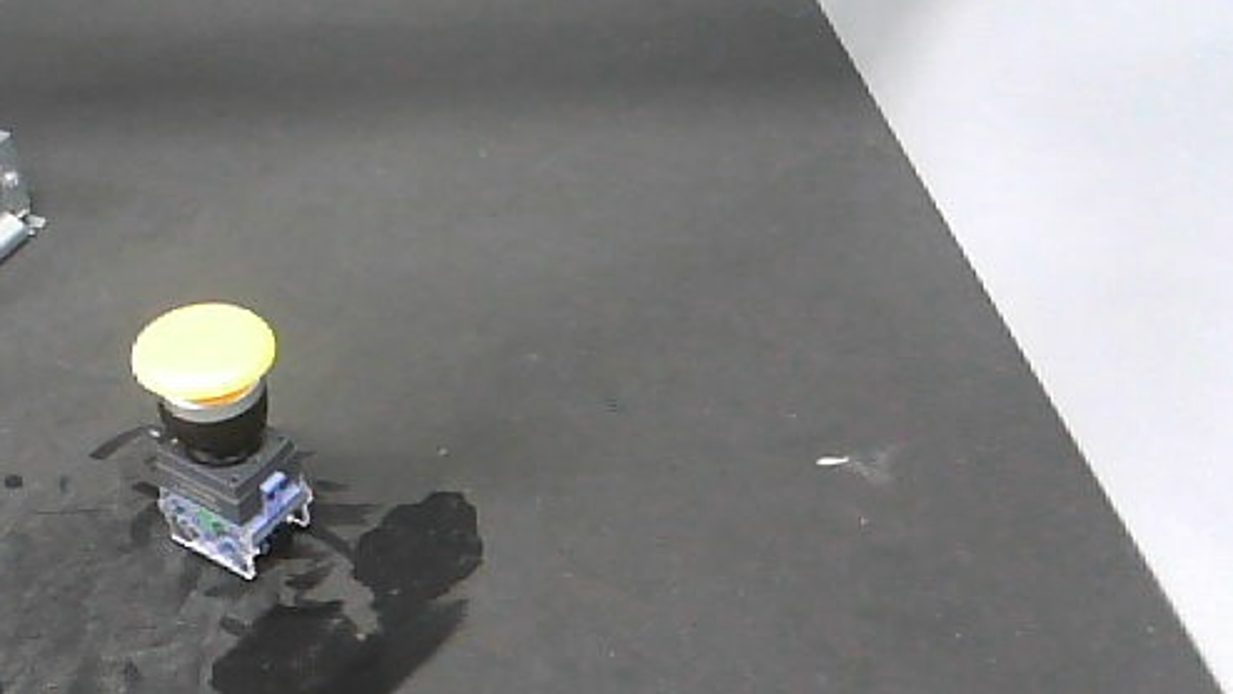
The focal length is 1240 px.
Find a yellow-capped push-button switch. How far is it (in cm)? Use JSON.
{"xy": [203, 355], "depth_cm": 33.3}
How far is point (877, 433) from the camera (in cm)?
41.7
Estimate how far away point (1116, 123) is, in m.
0.39
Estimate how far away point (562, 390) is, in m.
0.44
